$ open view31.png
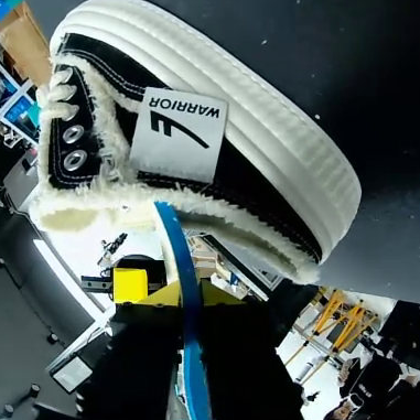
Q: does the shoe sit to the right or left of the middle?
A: right
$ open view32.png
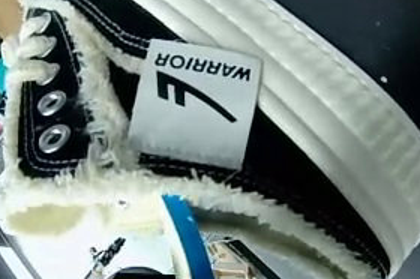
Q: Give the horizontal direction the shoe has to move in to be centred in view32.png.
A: left
